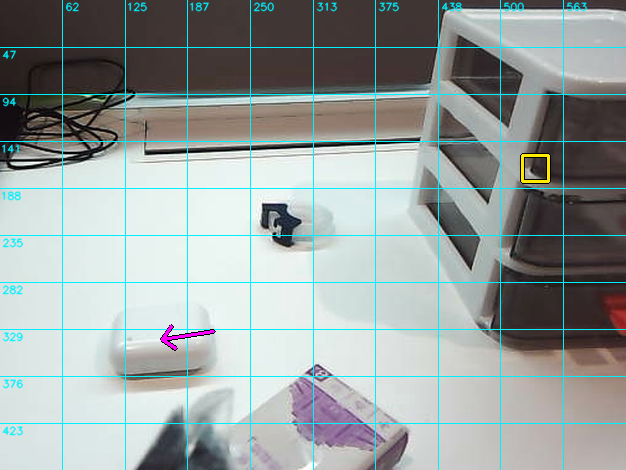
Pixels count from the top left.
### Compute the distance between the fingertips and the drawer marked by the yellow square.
248 mm

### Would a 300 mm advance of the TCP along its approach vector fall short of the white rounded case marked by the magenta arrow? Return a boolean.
false

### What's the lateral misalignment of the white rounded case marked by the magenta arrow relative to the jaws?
left 37 mm

